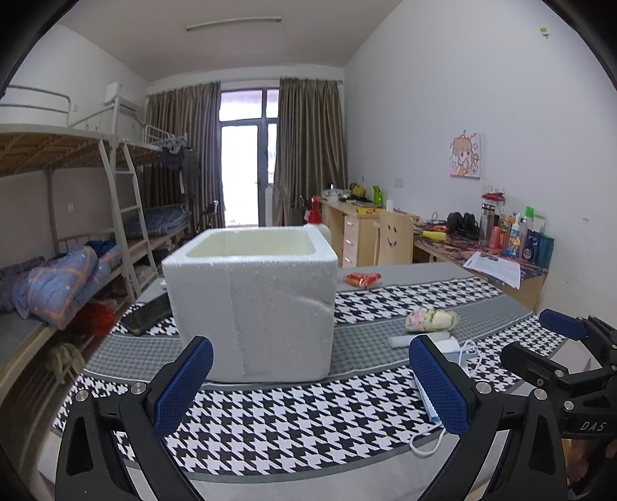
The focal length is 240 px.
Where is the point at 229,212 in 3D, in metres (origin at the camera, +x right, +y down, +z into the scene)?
(-1.352, -0.925, 3.716)

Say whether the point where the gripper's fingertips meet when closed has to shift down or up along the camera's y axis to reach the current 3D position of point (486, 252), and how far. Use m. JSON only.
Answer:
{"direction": "up", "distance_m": 0.106}

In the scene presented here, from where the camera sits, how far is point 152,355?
0.959 feet

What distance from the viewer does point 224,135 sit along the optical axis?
10.669 feet

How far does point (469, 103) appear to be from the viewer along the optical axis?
98.7 cm

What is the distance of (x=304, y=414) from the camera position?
22.8cm

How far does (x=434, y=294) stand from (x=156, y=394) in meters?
0.557

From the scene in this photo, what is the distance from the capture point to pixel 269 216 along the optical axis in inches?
149.78

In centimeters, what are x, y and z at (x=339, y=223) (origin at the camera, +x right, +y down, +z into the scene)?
(32.0, -50.0, 258.7)

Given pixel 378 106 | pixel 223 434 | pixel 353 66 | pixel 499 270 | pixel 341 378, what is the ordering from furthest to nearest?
pixel 353 66 → pixel 378 106 → pixel 499 270 → pixel 341 378 → pixel 223 434

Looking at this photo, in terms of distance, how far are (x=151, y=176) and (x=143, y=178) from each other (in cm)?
17.4

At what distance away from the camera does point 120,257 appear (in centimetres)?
142.9

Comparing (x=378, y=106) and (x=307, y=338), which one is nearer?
(x=307, y=338)

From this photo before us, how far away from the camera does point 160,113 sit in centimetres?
269.5

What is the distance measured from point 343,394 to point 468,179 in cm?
155.0

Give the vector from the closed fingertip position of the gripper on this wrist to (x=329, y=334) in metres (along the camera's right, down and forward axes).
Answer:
(0.021, 0.037, 0.120)

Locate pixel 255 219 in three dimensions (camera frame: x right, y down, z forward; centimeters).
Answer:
(-92.8, -81.4, 384.6)

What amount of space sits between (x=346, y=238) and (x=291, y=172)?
1.909 m

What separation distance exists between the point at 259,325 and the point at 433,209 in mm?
1793

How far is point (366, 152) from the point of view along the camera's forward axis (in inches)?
108.55

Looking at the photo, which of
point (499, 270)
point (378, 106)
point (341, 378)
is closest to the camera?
point (341, 378)

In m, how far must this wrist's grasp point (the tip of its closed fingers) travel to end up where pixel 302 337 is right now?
0.122

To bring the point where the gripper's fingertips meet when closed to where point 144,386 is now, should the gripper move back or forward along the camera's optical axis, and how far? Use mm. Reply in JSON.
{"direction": "back", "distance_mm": 69}

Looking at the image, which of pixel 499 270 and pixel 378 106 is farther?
pixel 378 106

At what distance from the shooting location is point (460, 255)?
2.602ft

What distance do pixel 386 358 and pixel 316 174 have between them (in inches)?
141.95

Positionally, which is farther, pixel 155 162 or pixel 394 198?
pixel 155 162
